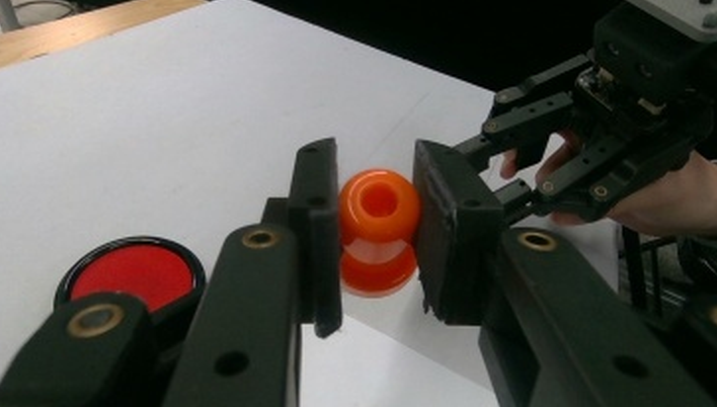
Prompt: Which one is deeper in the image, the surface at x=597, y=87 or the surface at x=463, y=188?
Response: The farther one is the surface at x=597, y=87.

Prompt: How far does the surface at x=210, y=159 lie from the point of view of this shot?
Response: Roughly 12.2 inches.

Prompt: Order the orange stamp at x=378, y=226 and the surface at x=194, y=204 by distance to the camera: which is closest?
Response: The orange stamp at x=378, y=226 is closest.

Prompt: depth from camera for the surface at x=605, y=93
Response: That's 8.5 inches.

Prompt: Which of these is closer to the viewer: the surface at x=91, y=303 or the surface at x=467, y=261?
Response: The surface at x=91, y=303 is nearer.

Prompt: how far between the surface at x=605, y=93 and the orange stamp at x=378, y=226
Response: roughly 7.1 inches

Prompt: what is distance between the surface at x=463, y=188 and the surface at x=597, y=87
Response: approx 7.0 inches

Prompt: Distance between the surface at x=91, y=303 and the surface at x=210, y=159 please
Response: Roughly 10.6 inches.

